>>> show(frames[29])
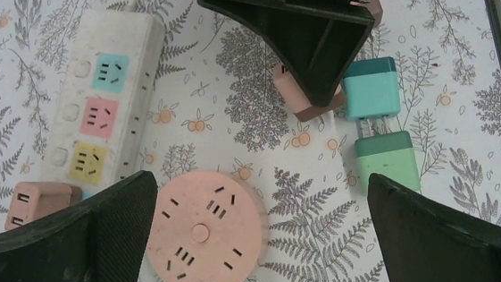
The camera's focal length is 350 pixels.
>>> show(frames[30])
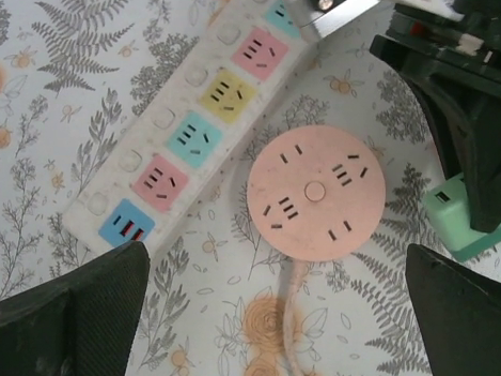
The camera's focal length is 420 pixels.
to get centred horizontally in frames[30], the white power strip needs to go right.
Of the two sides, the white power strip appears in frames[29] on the left.
